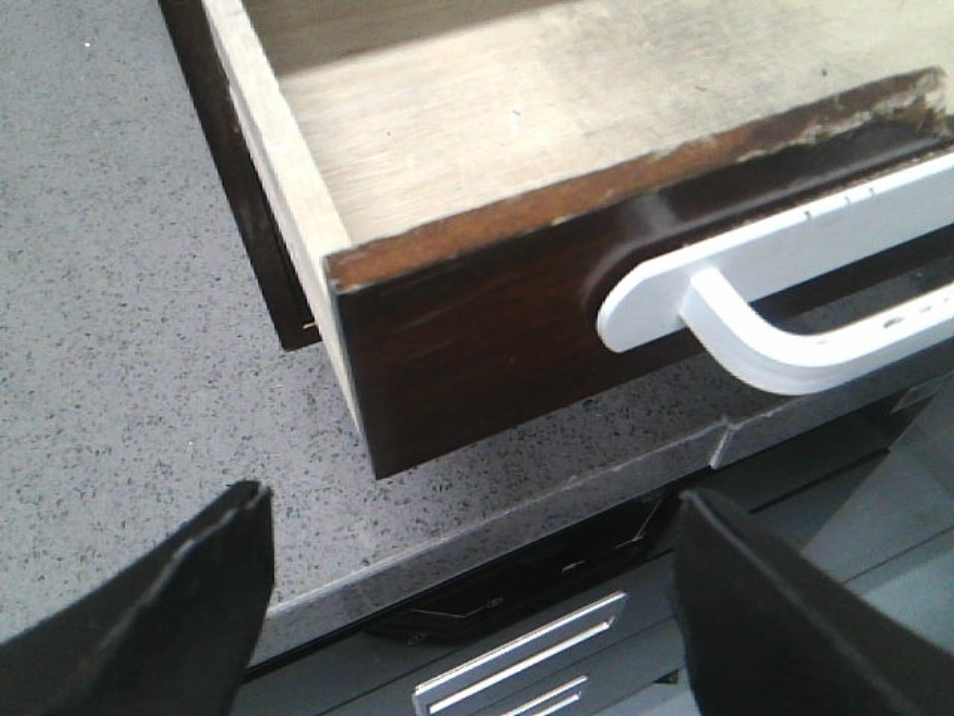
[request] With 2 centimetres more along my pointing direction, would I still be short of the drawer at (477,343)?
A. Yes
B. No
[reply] A. Yes
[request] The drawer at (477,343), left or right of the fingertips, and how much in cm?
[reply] 0.1 centimetres right
